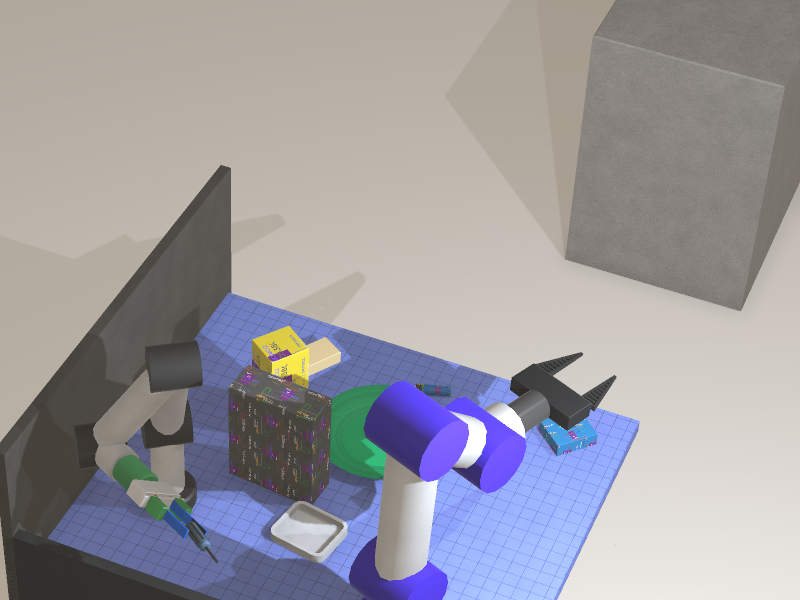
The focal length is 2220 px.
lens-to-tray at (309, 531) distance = 12.4 ft
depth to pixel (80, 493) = 12.5 ft
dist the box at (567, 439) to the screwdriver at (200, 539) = 2.6 ft
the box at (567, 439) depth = 12.9 ft
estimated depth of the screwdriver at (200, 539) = 11.2 ft
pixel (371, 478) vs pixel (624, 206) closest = Pixel (371, 478)
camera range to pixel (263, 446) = 12.4 ft
